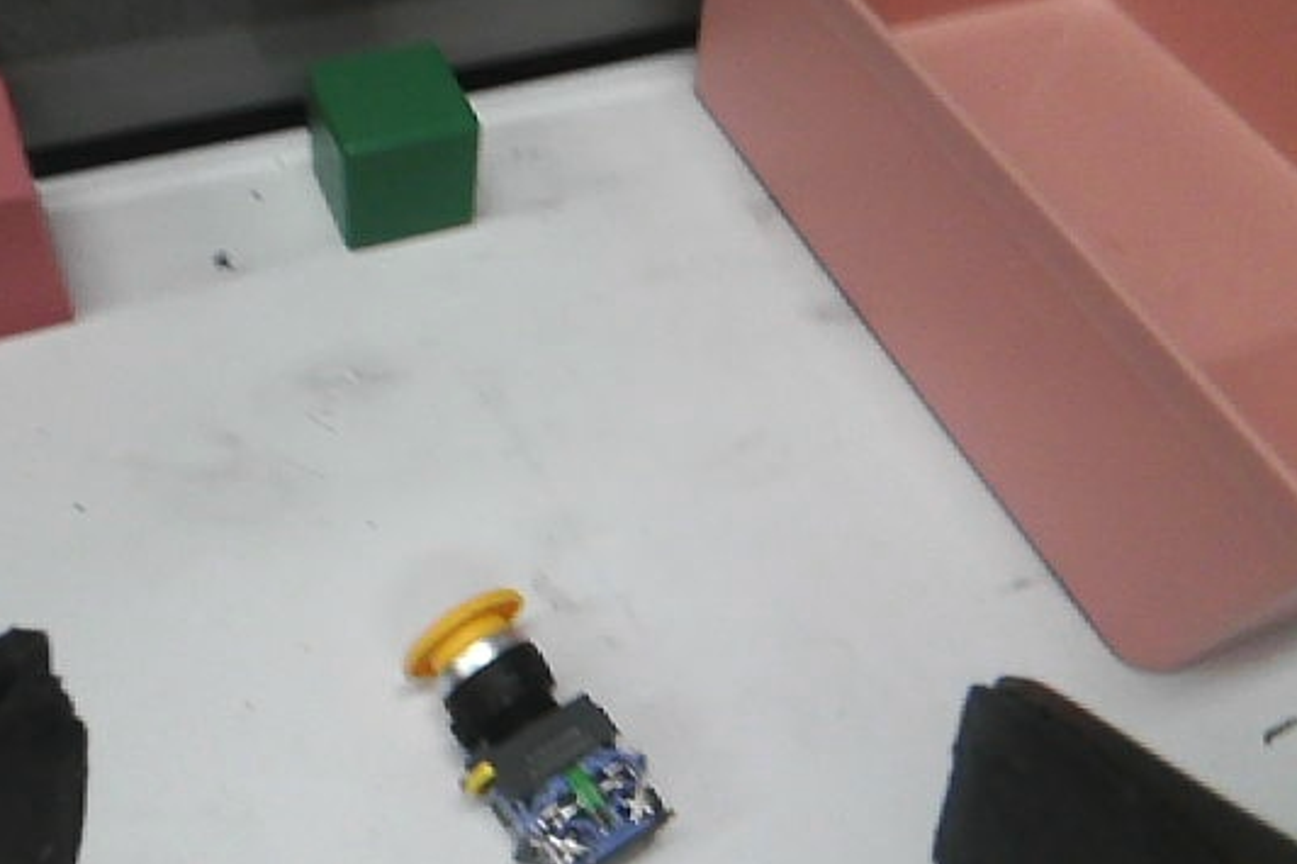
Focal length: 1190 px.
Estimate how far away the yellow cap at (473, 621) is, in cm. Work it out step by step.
Real size: about 3.7 cm
Edges: (404, 668), (519, 591)
Size in the image = sqrt((519 - 404)^2 + (668 - 591)^2) = 138 px
Distance from the camera = focal length * real size / size in the image = 1190 * 3.7 / 138 = 31.9 cm
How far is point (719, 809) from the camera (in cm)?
32.6
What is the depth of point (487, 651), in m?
0.319
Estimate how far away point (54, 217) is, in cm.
42.3
